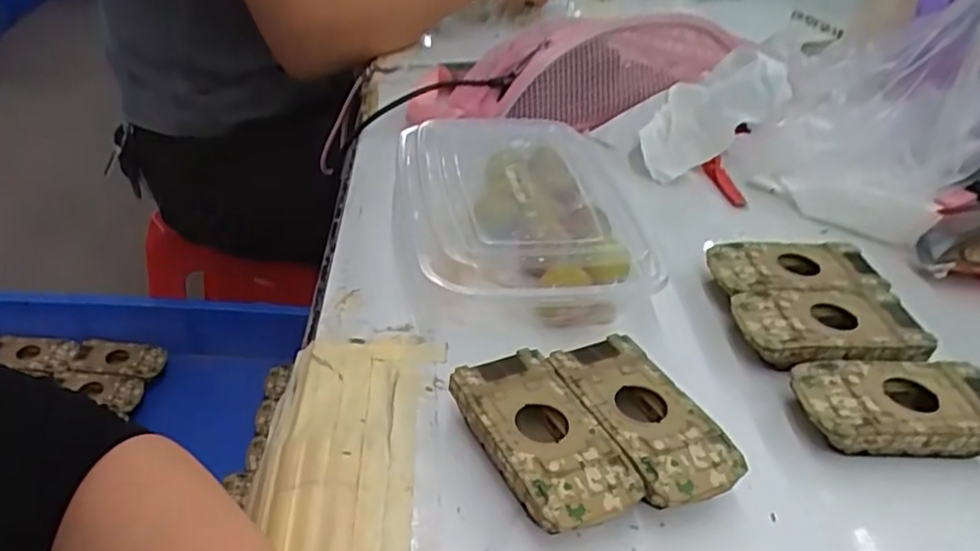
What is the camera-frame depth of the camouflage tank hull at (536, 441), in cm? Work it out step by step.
Opposite edges: (487, 362), (602, 522)
Actual span parallel to the image plane: about 9.2 cm
Apparent span = sqrt((602 - 487)^2 + (522 - 362)^2) = 197 px
Focal length: about 680 px
Depth = focal length * actual span / apparent span = 680 * 9.2 / 197 = 31.8 cm
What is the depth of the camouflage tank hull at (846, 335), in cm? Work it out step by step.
Opposite edges: (742, 334), (920, 325)
Actual span parallel to the image plane: about 10.1 cm
Apparent span = sqrt((920 - 742)^2 + (334 - 325)^2) = 178 px
Depth = focal length * actual span / apparent span = 680 * 10.1 / 178 = 38.6 cm
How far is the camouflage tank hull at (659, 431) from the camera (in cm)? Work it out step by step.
Opposite edges: (600, 341), (708, 498)
Actual span parallel to the image plane: about 9.3 cm
Apparent span = sqrt((708 - 600)^2 + (498 - 341)^2) = 191 px
Depth = focal length * actual span / apparent span = 680 * 9.3 / 191 = 33.1 cm
